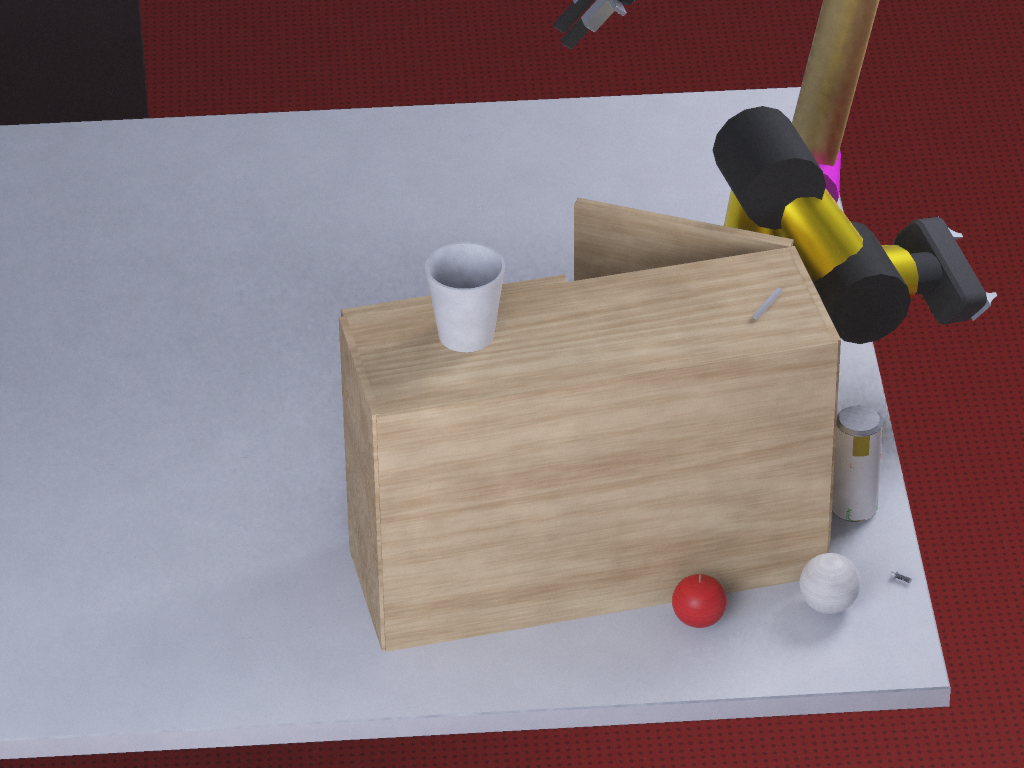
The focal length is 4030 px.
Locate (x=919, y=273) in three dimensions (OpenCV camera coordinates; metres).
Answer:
(0.462, -0.125, 4.568)

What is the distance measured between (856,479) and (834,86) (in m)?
0.496

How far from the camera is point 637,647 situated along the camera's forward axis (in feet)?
14.405

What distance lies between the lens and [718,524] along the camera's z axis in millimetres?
4390

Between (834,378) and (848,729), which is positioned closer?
(834,378)

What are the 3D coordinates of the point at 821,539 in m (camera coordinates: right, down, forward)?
(0.341, 0.172, 4.441)

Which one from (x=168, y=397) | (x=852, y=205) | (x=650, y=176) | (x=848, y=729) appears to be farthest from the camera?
(x=852, y=205)

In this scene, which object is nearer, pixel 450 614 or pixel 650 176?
pixel 450 614

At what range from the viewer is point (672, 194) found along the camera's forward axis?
16.518 feet

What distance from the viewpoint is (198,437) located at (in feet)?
15.339

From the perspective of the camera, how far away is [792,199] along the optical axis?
4464 millimetres

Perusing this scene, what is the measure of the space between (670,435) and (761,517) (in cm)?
17.4

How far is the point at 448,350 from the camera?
13.991ft

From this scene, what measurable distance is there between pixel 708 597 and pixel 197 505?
614 mm

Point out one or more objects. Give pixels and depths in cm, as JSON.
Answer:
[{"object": "can", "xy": [857, 463], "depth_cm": 448.9}]

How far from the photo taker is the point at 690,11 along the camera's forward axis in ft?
22.990

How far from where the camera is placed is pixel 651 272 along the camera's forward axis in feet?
14.325

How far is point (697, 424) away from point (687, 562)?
0.195 metres
